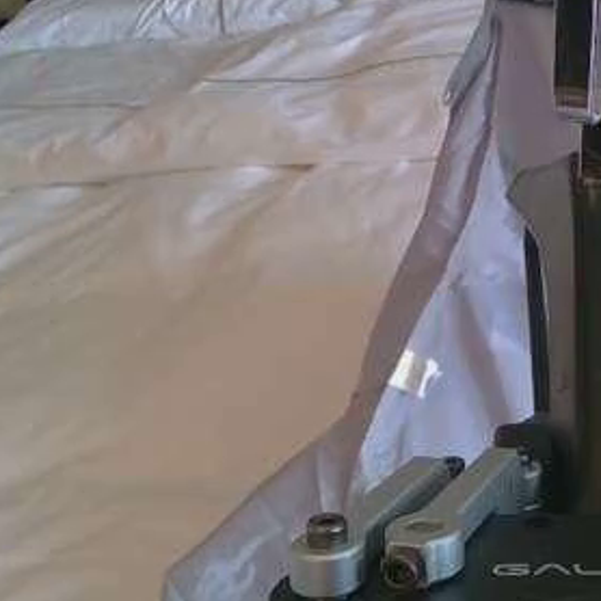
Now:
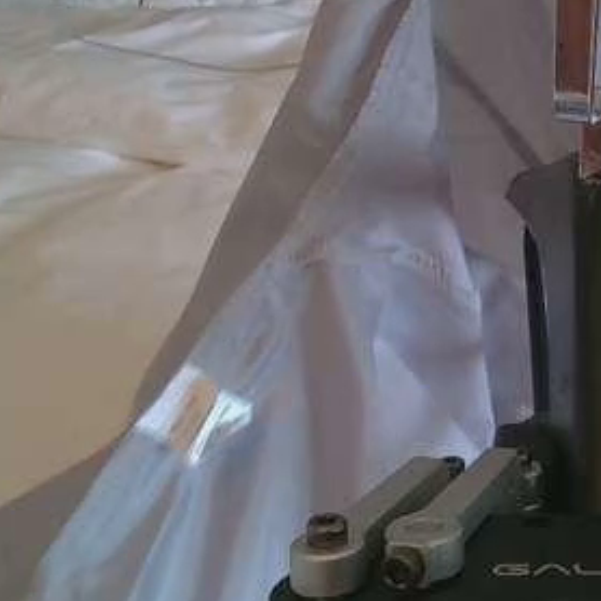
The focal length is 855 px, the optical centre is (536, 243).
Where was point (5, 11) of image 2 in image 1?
[130, 65]
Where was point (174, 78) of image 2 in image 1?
[290, 97]
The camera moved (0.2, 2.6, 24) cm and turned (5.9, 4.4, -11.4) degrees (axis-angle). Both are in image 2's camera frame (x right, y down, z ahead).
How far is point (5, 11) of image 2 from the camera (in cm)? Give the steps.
In image 1: (130, 65)
Lens distortion: too large to triangulate
Depth by eye ≈ 121.2 cm
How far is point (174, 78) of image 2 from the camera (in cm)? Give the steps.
In image 1: (290, 97)
Lens distortion: small
With the camera's turn undone = (290, 97) rotated by (-5.9, -4.4, 11.4) degrees = (248, 131)
Parallax in x = 248 - 174 = 74 px
Pixels from centre = 248 - 536 = -288 px
Depth = (focal length × move right - pixels from centre × move ahead) / parallax = (855 × 0.2 - (-288) × 24) / 74 = (171 - (-6912)) / 74 = 7083 / 74 = 95.7 cm
